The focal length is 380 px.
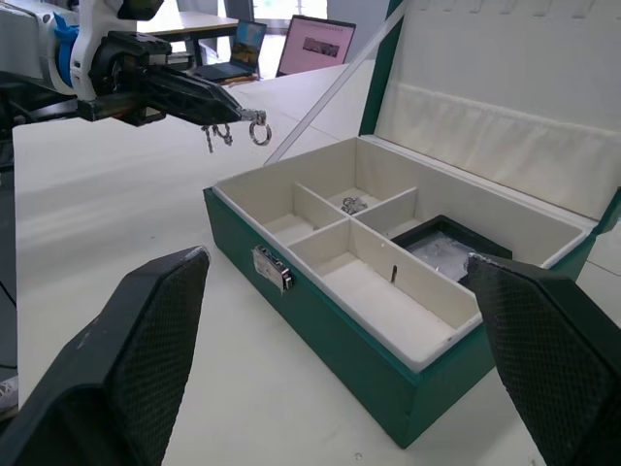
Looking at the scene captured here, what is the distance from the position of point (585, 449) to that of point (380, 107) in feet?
1.227

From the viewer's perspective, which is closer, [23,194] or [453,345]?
[453,345]

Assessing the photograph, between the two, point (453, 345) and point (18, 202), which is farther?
point (18, 202)

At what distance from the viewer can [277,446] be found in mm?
199

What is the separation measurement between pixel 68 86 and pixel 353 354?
0.297m

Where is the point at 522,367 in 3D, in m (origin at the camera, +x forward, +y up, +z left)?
(0.078, -0.028, -0.045)

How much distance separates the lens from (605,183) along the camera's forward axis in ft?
0.809

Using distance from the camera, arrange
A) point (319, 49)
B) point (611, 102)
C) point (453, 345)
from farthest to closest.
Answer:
point (319, 49)
point (611, 102)
point (453, 345)

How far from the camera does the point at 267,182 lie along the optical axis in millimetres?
350

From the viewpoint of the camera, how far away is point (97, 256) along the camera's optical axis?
34.2 centimetres

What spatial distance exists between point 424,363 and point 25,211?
0.451 metres

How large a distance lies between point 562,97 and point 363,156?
7.00 inches

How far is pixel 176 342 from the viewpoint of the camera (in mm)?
77

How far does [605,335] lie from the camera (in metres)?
0.062

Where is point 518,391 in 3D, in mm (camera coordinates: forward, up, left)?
(80, -33, -45)

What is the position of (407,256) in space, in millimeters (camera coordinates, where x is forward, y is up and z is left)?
(270, -16, -70)

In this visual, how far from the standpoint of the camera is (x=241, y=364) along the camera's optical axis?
0.790ft

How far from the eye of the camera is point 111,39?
0.270 metres

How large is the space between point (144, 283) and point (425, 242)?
0.276 metres

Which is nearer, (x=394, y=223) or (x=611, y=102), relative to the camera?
(x=611, y=102)

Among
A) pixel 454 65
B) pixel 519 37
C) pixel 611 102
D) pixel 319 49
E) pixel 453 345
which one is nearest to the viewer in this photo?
pixel 453 345

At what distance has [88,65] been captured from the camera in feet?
0.891
